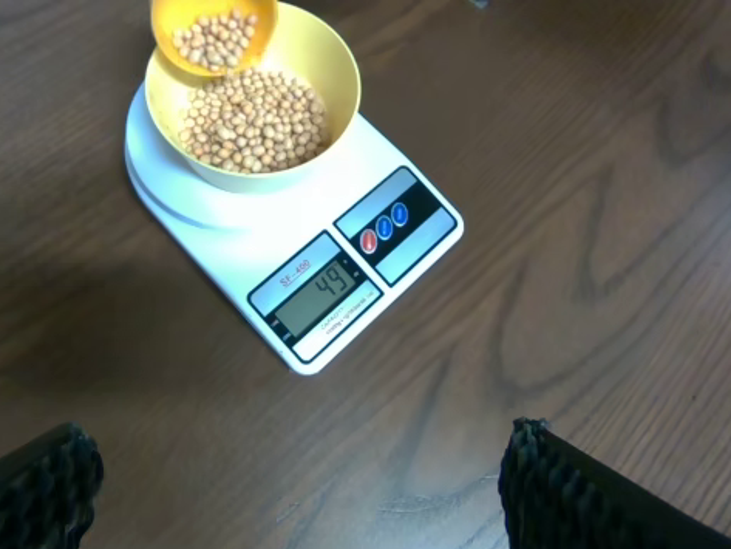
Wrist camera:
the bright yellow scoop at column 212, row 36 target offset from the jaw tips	left 5.6 cm, up 7.0 cm and forward 25.9 cm
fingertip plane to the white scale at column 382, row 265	22.3 cm
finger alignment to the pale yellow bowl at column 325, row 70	right 1.2 cm and up 5.1 cm
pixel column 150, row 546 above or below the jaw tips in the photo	below
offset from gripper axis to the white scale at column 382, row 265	right 4.9 cm and down 6.3 cm
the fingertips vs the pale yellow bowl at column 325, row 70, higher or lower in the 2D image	lower
